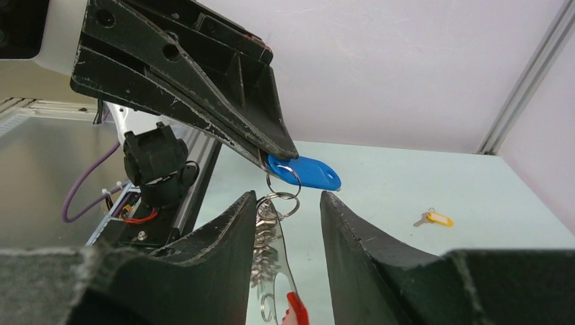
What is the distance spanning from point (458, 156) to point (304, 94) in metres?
0.418

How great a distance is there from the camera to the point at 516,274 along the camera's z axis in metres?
0.033

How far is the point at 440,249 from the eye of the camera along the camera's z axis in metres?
0.506

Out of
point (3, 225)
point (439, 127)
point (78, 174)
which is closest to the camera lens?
point (3, 225)

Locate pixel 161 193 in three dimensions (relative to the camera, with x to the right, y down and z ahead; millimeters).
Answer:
(-213, 49, 481)

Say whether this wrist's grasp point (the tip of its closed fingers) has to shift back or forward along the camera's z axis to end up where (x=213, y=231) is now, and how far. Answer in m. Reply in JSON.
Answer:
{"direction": "back", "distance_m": 0.058}

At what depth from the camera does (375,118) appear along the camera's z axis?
0.763m

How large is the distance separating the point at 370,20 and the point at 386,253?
65.6 centimetres

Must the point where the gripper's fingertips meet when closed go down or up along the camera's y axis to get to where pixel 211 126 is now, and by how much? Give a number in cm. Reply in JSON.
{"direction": "up", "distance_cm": 3.6}

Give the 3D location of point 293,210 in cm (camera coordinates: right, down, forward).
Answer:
(0.8, 8.5, 53.3)

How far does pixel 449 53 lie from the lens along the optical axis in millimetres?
655

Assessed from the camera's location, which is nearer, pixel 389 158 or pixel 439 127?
pixel 389 158

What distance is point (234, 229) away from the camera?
94mm

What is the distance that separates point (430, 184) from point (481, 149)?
11.75 inches

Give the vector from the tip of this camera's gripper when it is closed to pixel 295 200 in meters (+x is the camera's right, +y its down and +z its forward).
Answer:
(0.011, 0.054, 0.408)

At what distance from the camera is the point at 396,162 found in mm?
688

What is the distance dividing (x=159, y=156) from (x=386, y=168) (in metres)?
0.478

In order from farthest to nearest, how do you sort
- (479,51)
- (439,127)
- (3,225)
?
(439,127) → (479,51) → (3,225)

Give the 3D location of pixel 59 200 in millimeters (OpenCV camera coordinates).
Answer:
(-414, 67, 518)

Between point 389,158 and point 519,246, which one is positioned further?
point 389,158

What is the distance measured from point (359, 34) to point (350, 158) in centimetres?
27.8

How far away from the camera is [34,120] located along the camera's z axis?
0.713 metres

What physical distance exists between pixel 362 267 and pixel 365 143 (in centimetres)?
77.4

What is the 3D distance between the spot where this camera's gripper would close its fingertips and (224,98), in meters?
0.059

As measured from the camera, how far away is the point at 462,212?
571 millimetres

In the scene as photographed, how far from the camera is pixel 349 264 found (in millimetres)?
78

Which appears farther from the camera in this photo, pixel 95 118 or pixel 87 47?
pixel 95 118
